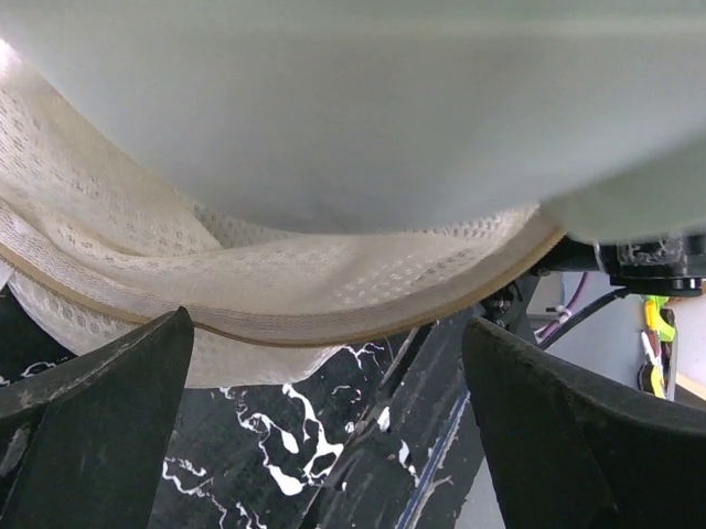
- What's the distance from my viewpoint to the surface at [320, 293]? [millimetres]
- 140 millimetres
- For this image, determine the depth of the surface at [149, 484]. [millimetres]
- 115 millimetres
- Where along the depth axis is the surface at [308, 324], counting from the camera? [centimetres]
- 14.1 centimetres
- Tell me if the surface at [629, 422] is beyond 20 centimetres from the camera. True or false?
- false
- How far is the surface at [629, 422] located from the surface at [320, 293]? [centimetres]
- 8.7 centimetres
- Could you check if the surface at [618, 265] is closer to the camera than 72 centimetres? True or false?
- true
